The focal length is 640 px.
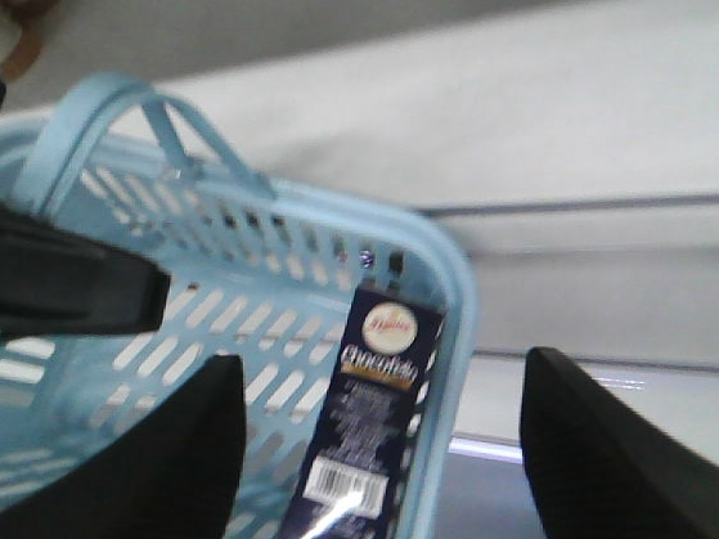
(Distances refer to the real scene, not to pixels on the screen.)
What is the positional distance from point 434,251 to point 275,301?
0.159m

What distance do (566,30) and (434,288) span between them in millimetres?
174

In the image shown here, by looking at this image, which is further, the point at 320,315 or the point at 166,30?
the point at 166,30

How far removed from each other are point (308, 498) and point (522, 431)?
0.160m

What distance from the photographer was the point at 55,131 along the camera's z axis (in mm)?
197

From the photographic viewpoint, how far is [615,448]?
83mm

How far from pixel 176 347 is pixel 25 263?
0.852 ft

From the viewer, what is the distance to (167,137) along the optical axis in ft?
0.882

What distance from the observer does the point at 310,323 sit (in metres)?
0.419

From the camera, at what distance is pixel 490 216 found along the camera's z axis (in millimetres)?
326

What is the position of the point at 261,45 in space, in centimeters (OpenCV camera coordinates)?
(-7.6, -17.6, 49.4)

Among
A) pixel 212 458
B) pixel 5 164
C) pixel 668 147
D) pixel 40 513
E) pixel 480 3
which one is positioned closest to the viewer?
pixel 40 513

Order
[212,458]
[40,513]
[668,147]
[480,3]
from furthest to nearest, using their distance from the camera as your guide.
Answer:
[480,3] → [668,147] → [212,458] → [40,513]

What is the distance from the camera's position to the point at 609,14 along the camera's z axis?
344mm

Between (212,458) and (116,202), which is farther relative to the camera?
(116,202)

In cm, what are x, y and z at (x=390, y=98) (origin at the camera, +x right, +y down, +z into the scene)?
(2.0, -10.9, 39.7)

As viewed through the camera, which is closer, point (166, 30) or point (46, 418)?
point (46, 418)

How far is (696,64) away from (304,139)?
234 mm

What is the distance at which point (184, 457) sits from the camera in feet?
0.289

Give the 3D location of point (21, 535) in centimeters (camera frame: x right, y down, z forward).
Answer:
(-3.3, 2.6, 6.5)

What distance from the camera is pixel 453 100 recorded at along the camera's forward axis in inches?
14.56

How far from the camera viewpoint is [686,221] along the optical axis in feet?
0.928

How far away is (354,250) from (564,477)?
0.254 meters
